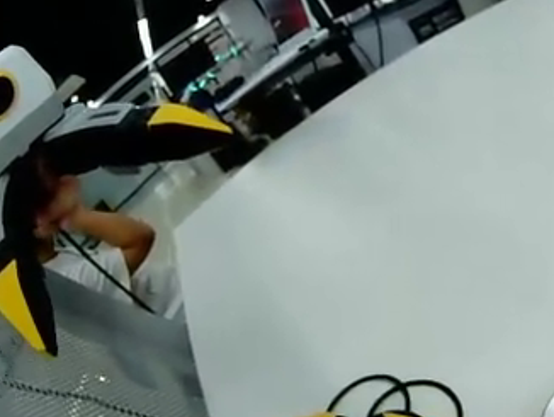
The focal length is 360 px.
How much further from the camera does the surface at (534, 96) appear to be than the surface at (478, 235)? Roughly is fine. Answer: 8 cm
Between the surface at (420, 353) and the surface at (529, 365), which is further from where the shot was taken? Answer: the surface at (420, 353)
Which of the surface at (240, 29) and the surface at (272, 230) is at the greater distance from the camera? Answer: the surface at (240, 29)
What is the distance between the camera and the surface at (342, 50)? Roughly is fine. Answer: 78 cm
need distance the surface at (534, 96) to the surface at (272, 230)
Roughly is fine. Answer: 28 cm
